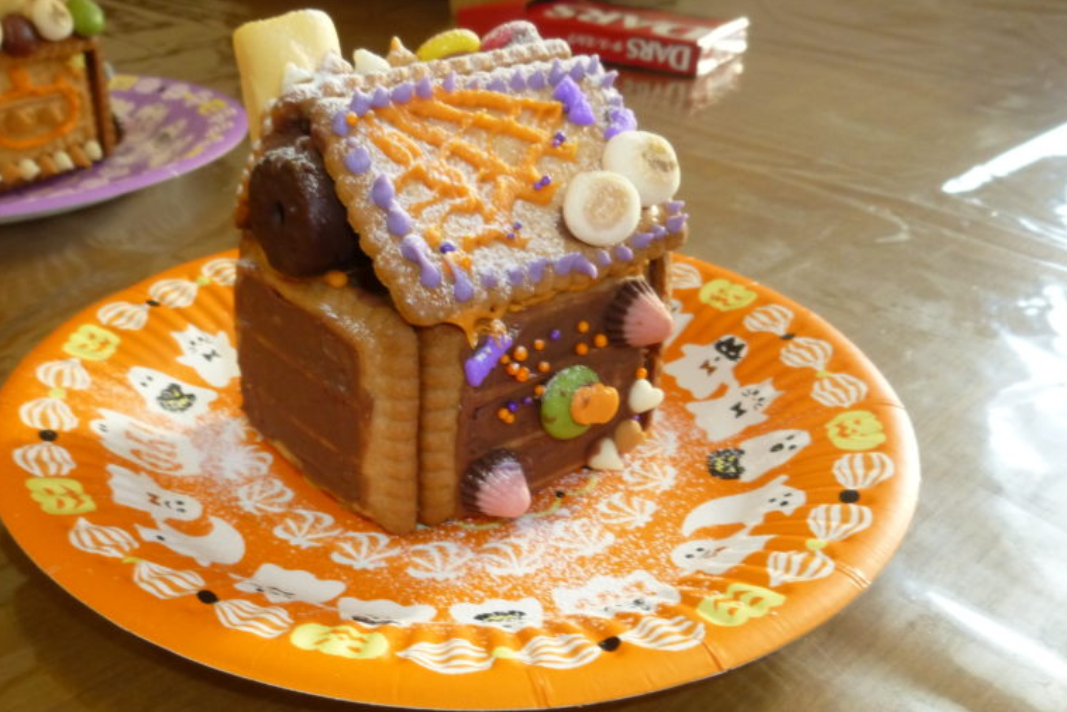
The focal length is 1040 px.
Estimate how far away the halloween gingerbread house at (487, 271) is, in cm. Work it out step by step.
Opposite edges: (459, 32), (459, 517)
Real size ≈ 9.5 cm
Size in the image = 517 - 32 = 485 px
Distance from the camera = focal length · real size / size in the image = 1040 · 9.5 / 485 = 20.4 cm
